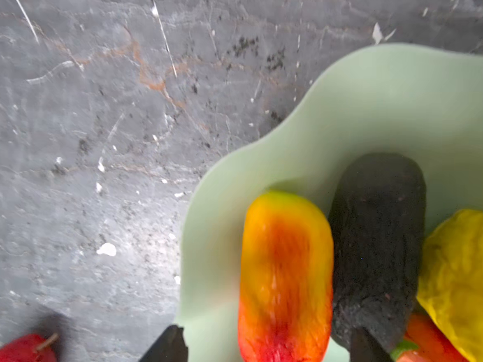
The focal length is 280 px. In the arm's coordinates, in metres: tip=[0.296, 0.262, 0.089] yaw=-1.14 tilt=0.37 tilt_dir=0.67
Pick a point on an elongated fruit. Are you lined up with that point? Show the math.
Elongated fruit: pixel (288, 243)
Going straight down, the gripper lands at: (274, 312)
Offset right in the picture ≈ 0.005 m
Offset up in the picture ≈ 0.025 m
Picture right, in the arm's axes = (cos(yaw), sin(yaw)) = (cos(-1.14), sin(-1.14)) = (0.418, -0.909)
Picture up, in the arm's axes = (-sin(yaw), cos(yaw)) = (0.909, 0.418)
Move = offset right · picture right + offset up · picture up = 0.005 · (0.418, -0.909) + 0.025 · (0.909, 0.418) = (0.025, 0.006) m
Target = tip + move = (0.296, 0.262) + (0.025, 0.006) = (0.321, 0.268) m
Length of the move = √(0.025² + 0.006²) = 0.026 m
Lined up (within 0.02 m)? 0.026 ≥ 0.02, so no
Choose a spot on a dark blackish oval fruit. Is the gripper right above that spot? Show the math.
Dark blackish oval fruit: pixel (376, 219)
Going straight down, the gripper lands at: (274, 312)
Offset right in the picture ≈ 0.043 m
Offset up in the picture ≈ 0.031 m
Picture right, in the arm's axes = (cos(yaw), sin(yaw)) = (cos(-1.14), sin(-1.14)) = (0.418, -0.909)
Picture up, in the arm's axes = (-sin(yaw), cos(yaw)) = (0.909, 0.418)
Move = offset right · picture right + offset up · picture up = 0.043 · (0.418, -0.909) + 0.031 · (0.909, 0.418) = (0.046, -0.026) m
Target = tip + move = (0.296, 0.262) + (0.046, -0.026) = (0.342, 0.236) m
Length of the move = √(0.046² + (-0.026)²) = 0.053 m
Lined up (within 0.02 m)? 0.053 ≥ 0.02, so no
